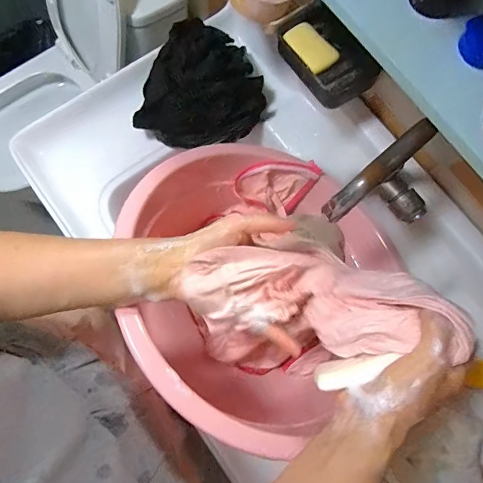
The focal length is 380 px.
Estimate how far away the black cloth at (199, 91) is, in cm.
61.0
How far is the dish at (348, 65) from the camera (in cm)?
52.9
